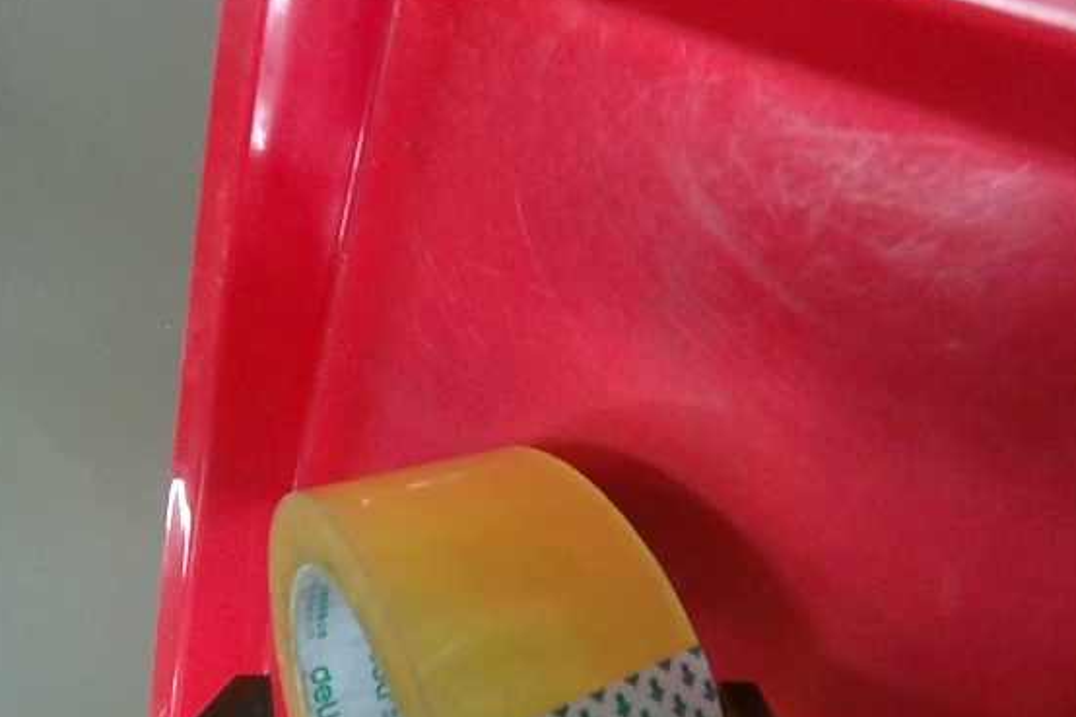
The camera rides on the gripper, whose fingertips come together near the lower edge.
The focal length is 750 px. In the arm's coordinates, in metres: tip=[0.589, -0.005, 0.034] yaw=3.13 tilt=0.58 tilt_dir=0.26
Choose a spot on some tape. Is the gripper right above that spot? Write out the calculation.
Tape: pixel (504, 712)
Going straight down, the gripper lands at: (578, 627)
Gap right in the picture ≈ 0.026 m, after correcting for the viewing angle (in raw pixels, the point is left of the landing spot)
Gap up in the picture ≈ 0.028 m, after correcting for the viewing angle (in raw pixels, the point is below the landing spot)
Picture right, in the arm's axes = (cos(yaw), sin(yaw)) = (cos(3.13), sin(3.13)) = (-1.000, 0.012)
Picture up, in the arm's axes = (-sin(yaw), cos(yaw)) = (-0.012, -1.000)
Move = gap right × picture right + gap up × picture up = 0.026 × (-1.000, 0.012) + 0.028 × (-0.012, -1.000) = (-0.026, -0.028) m
New position = tip + move = (0.589, -0.005) + (-0.026, -0.028) = (0.563, -0.033) m
Distance to move = √((-0.026)² + (-0.028)²) = 0.038 m
Lined up (within 0.02 m)? 0.038 ≥ 0.02, so no
